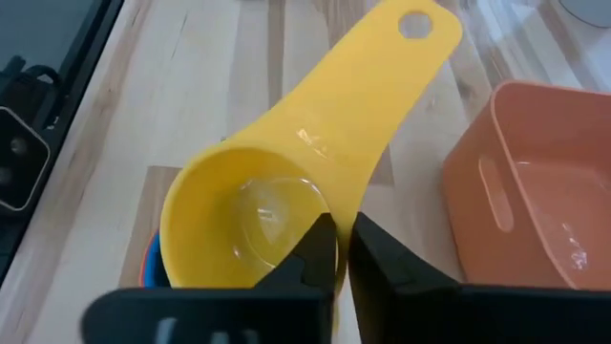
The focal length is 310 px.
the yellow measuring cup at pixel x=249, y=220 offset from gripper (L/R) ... 3 cm left
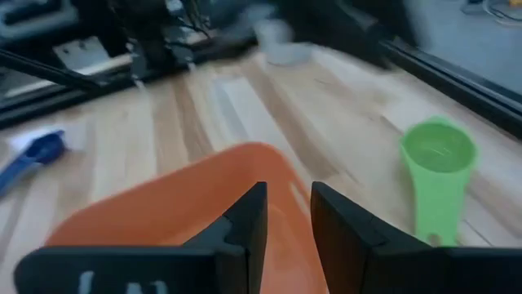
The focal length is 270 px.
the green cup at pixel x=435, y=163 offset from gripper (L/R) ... 17 cm right
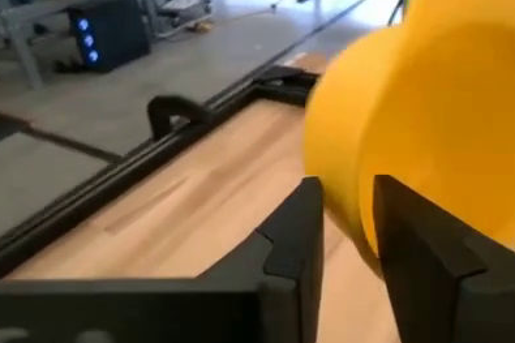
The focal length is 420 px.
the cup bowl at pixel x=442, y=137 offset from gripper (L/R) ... 3 cm right
